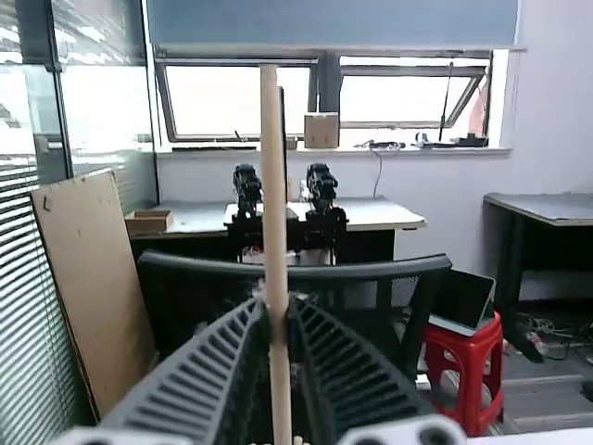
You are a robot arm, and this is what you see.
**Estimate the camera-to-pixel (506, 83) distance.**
222 cm.

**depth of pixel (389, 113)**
232 cm.

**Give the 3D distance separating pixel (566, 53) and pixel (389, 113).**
95 cm.

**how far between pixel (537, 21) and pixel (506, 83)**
33 cm.

